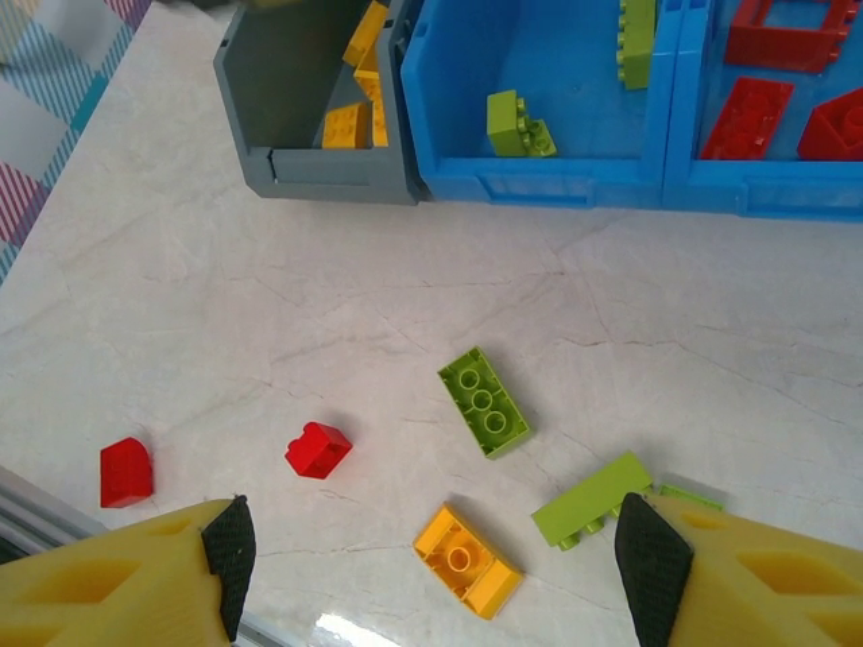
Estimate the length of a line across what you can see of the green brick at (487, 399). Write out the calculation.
Actual size ~ 3.1 cm
Edge pixels: (462, 415), (505, 390)
Apparent size = sqrt((505 - 462)**2 + (415 - 390)**2) = 50 px
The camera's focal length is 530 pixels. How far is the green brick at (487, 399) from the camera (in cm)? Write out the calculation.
Distance from the camera = focal length * actual size / apparent size = 530 * 3.1 / 50 = 32.9 cm
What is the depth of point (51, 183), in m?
0.69
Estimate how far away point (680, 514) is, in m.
0.08
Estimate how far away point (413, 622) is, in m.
0.32
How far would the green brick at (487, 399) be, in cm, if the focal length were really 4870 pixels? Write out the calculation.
Distance from the camera = focal length * actual size / apparent size = 4870 * 3.1 / 50 = 301.9 cm
